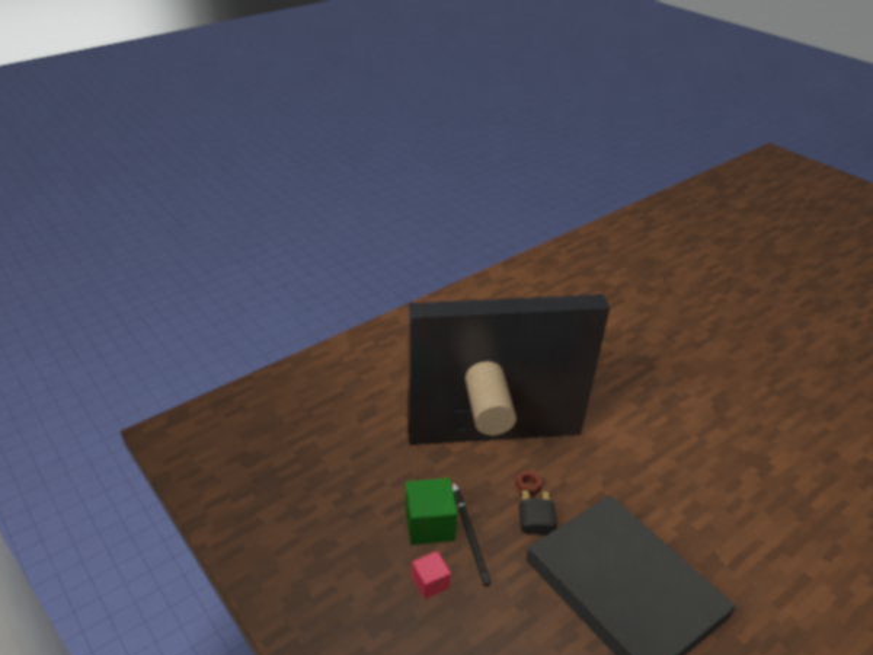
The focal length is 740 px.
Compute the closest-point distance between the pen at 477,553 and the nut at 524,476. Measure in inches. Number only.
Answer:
2.5
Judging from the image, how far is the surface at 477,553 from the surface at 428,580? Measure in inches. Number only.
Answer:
2.8
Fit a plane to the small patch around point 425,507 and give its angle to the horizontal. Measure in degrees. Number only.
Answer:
0
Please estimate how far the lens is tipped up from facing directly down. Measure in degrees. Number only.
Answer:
52
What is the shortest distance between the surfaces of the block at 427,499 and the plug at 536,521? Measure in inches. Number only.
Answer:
2.7
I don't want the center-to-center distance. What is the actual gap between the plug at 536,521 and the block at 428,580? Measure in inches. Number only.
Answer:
3.9
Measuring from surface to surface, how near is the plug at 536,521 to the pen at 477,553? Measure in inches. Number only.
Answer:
1.9
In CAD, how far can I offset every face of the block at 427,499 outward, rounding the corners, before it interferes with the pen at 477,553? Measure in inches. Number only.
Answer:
0.3
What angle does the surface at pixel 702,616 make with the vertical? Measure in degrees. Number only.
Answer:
90
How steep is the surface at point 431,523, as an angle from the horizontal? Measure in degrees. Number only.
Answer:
88
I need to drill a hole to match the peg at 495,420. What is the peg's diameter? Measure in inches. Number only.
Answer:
1.7
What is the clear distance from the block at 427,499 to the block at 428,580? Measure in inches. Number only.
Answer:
1.1
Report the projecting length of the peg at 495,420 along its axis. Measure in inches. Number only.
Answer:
2.7
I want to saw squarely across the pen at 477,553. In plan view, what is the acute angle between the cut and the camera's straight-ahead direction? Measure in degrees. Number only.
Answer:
76
